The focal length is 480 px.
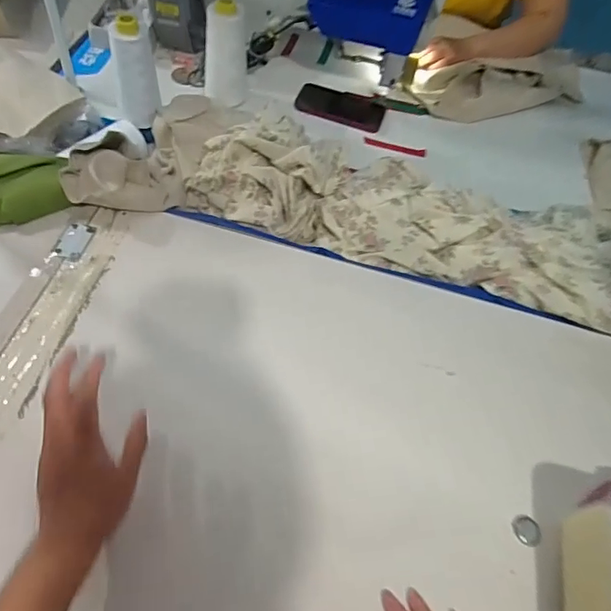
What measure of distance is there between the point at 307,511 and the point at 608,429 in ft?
1.190

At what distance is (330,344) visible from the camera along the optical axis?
23.46 inches

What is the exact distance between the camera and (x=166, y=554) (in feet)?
1.474

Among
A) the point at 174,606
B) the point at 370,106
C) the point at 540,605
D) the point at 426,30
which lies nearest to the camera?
the point at 174,606

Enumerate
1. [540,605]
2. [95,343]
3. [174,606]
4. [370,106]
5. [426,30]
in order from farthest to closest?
[370,106]
[426,30]
[95,343]
[540,605]
[174,606]

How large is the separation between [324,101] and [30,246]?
0.725m

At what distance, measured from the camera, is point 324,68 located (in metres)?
0.989

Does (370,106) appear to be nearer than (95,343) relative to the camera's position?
No

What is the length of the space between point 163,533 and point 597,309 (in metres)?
0.581

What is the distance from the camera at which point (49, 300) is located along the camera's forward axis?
0.564 meters

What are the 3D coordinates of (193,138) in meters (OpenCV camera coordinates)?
(-0.181, -0.270, 0.755)

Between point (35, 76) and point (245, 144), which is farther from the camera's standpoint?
point (35, 76)

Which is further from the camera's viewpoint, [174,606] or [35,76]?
[35,76]

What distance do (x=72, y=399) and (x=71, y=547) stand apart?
0.112 metres

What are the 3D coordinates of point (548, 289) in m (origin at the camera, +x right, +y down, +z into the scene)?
(0.321, -0.023, 0.660)

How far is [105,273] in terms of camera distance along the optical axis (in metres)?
0.598

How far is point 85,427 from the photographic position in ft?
1.282

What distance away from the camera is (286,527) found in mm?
478

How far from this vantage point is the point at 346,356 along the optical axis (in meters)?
0.596

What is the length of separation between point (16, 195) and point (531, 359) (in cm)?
68.5

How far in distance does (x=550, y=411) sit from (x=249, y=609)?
39.8cm

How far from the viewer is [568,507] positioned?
0.519 meters

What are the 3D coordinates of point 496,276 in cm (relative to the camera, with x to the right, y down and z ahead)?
(26.4, -4.2, 68.7)
